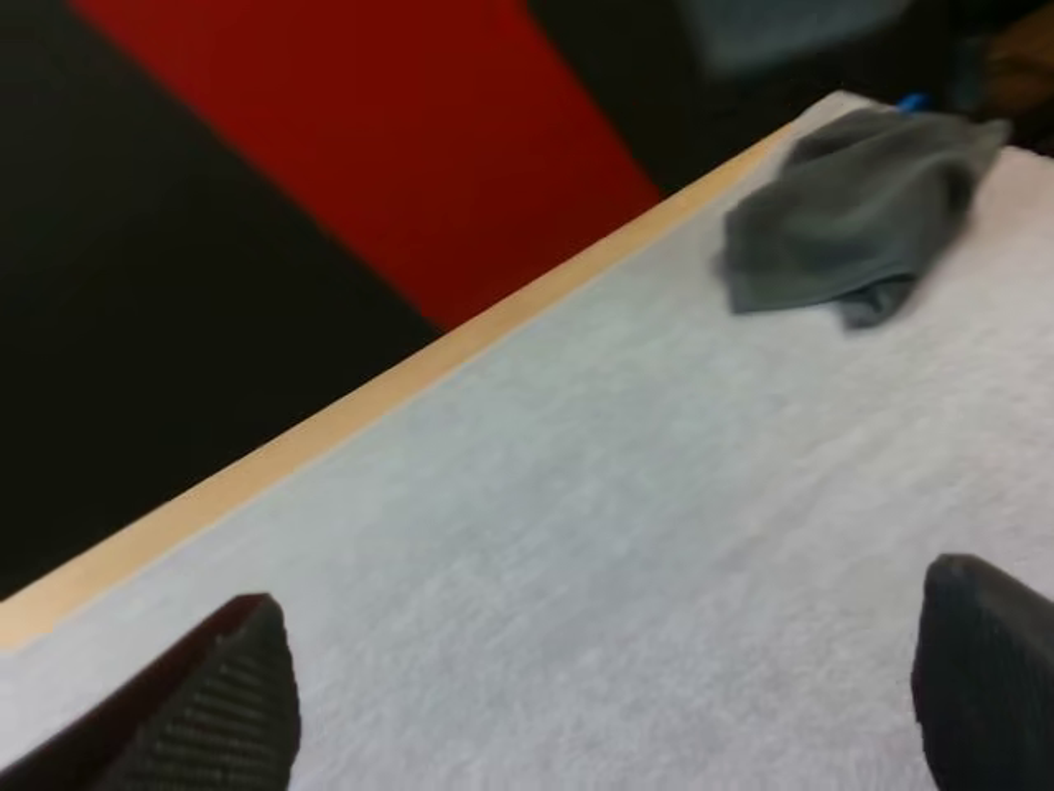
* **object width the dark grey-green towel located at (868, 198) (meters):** 0.133
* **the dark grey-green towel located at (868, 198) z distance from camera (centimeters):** 62.5
